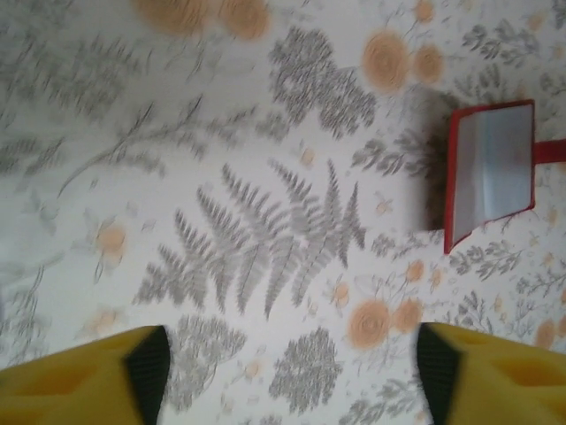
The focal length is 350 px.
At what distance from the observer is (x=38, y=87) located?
0.158 meters

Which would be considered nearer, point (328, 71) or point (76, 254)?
point (76, 254)

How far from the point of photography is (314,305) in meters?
0.242

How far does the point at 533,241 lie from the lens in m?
0.353

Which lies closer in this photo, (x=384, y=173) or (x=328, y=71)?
(x=328, y=71)

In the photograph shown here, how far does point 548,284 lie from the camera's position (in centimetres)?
37.7

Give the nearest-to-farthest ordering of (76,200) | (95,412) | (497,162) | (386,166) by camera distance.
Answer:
(95,412) → (76,200) → (386,166) → (497,162)

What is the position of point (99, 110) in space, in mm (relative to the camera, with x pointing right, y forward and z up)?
(-93, 170, 51)

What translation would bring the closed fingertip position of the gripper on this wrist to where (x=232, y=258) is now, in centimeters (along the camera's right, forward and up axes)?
(-3.5, 11.7, 0.7)

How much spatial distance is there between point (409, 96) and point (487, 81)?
9.3 cm

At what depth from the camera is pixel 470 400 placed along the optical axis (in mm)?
67

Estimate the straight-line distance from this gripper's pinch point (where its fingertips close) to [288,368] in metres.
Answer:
0.163

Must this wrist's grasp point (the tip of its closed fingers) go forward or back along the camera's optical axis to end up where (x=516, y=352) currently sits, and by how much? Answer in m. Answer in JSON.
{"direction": "back", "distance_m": 0.023}

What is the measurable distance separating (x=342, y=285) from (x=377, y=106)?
0.131m

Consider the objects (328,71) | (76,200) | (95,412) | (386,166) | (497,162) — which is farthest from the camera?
(497,162)

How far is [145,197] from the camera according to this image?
18.4 centimetres

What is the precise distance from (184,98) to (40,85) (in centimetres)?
6.6

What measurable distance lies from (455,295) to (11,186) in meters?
0.328

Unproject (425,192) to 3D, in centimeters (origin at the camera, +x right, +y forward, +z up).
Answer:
(11.2, 27.6, 1.6)

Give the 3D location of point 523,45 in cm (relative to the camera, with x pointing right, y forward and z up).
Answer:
(21.4, 30.9, 15.1)

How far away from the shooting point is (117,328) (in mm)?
186

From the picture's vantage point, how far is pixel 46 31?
15.7 cm

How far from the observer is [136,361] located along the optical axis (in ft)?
0.247

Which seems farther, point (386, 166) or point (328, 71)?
point (386, 166)

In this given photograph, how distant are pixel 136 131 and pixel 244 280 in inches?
4.16

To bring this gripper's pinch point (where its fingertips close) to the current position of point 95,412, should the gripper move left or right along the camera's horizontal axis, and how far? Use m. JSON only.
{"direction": "left", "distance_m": 0.036}

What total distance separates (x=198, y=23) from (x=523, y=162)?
30.4 centimetres
